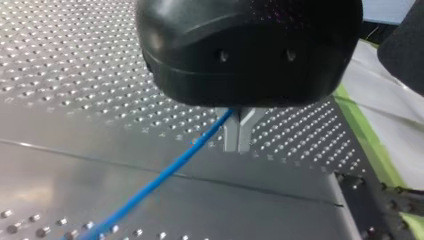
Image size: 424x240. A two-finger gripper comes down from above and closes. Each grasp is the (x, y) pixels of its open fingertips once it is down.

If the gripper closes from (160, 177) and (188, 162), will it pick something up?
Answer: No

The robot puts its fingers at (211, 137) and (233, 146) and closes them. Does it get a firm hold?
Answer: No

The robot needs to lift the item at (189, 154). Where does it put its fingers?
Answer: [[177, 148], [200, 163]]

